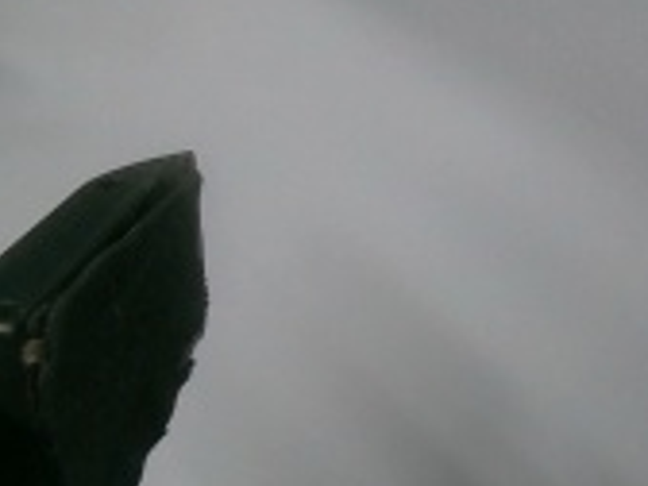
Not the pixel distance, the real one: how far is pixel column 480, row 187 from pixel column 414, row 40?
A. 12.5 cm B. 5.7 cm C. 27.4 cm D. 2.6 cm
B
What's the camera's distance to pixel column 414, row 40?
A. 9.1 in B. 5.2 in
A
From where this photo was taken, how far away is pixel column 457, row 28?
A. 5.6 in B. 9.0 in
B
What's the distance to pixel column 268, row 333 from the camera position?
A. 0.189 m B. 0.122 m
A
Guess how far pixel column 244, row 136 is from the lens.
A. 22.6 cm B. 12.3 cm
A
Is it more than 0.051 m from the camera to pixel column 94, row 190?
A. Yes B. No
A
